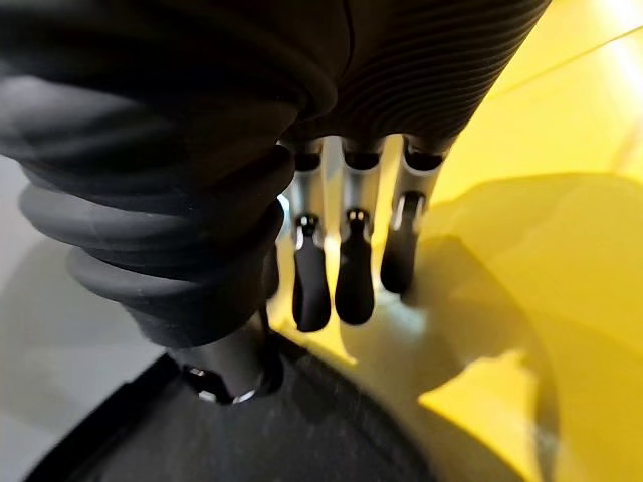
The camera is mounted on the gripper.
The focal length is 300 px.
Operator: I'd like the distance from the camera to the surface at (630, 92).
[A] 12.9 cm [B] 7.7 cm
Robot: [A]
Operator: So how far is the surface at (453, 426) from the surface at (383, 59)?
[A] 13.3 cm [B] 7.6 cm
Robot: [A]
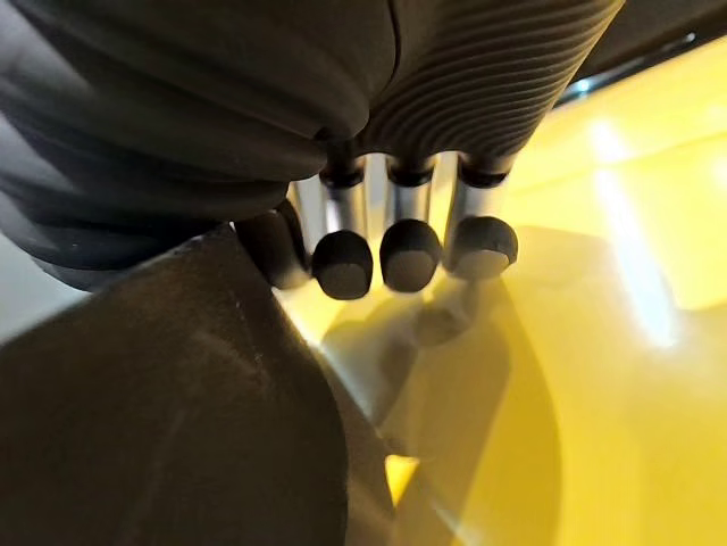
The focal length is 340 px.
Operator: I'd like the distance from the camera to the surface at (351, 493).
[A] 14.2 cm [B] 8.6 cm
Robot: [B]
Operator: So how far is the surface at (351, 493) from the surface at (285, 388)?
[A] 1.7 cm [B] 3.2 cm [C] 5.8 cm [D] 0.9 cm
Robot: [B]
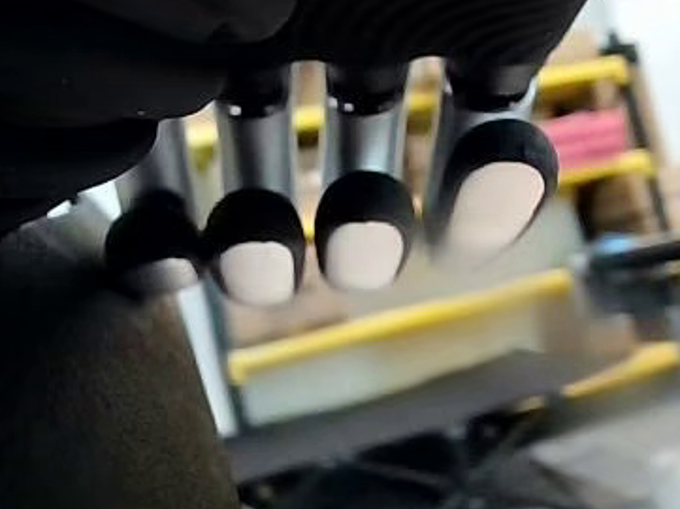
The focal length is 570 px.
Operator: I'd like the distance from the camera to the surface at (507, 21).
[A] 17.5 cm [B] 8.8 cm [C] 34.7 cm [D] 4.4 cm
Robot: [B]
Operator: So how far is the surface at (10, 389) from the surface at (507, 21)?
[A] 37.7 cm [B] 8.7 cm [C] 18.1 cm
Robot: [B]
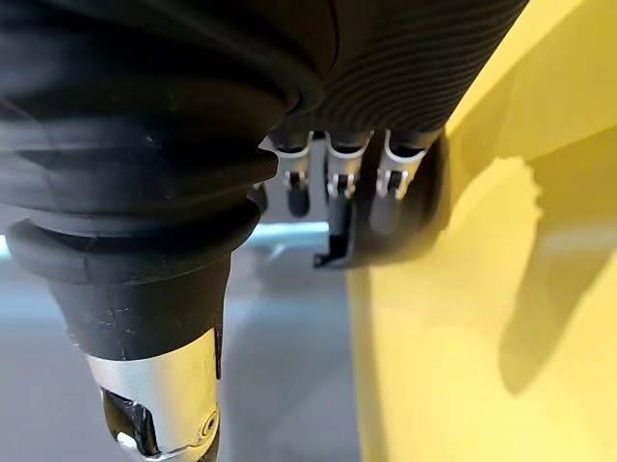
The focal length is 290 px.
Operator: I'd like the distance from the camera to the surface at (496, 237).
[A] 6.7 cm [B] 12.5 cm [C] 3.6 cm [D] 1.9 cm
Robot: [B]
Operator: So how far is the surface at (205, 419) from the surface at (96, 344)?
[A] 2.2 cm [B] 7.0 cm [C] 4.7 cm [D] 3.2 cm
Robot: [C]
